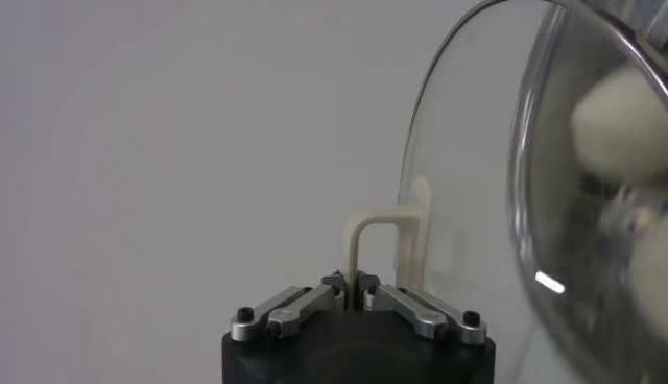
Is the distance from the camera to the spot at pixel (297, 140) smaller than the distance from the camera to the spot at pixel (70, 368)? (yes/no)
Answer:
Yes.
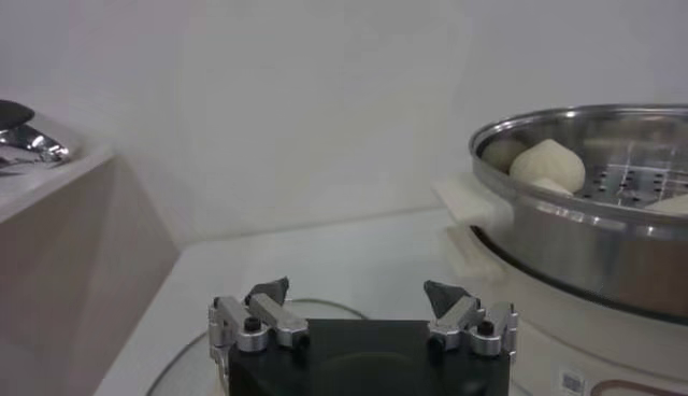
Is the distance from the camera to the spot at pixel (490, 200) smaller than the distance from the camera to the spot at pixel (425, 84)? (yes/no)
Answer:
Yes.
